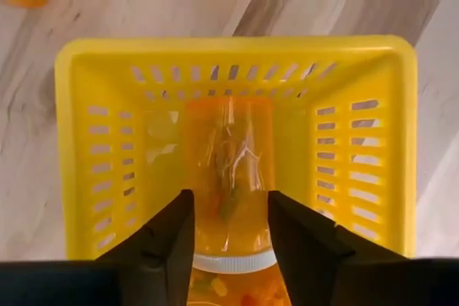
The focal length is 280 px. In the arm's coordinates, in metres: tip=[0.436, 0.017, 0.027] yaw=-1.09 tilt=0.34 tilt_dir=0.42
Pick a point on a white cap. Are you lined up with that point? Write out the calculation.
White cap: pixel (240, 264)
Where the gripper would land: (233, 197)
Offset right in the image ≈ 0.003 m
Offset up in the image ≈ -0.027 m
Image right, in the arm's axes = (cos(yaw), sin(yaw)) = (cos(-1.09), sin(-1.09)) = (0.462, -0.887)
Image up, in the arm's axes = (-sin(yaw), cos(yaw)) = (0.887, 0.462)
Move = offset right · image right + offset up · image up = 0.003 · (0.462, -0.887) + (-0.027) · (0.887, 0.462) = (-0.023, -0.015) m
Target = tip + move = (0.436, 0.017) + (-0.023, -0.015) = (0.413, 0.002) m
Length of the move = √((-0.023)² + (-0.015)²) = 0.027 m
Lined up (within 0.02 m)? 0.027 ≥ 0.02, so no
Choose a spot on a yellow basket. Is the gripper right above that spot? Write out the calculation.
Yellow basket: pixel (337, 81)
Where the gripper would land: (233, 197)
Offset right in the image ≈ 0.039 m
Offset up in the image ≈ 0.047 m
Image right, in the arm's axes = (cos(yaw), sin(yaw)) = (cos(-1.09), sin(-1.09)) = (0.462, -0.887)
Image up, in the arm's axes = (-sin(yaw), cos(yaw)) = (0.887, 0.462)
Move = offset right · image right + offset up · image up = 0.039 · (0.462, -0.887) + 0.047 · (0.887, 0.462) = (0.060, -0.013) m
Target = tip + move = (0.436, 0.017) + (0.060, -0.013) = (0.496, 0.004) m
Length of the move = √(0.060² + (-0.013)²) = 0.061 m
Lined up (within 0.02 m)? 0.061 ≥ 0.02, so no
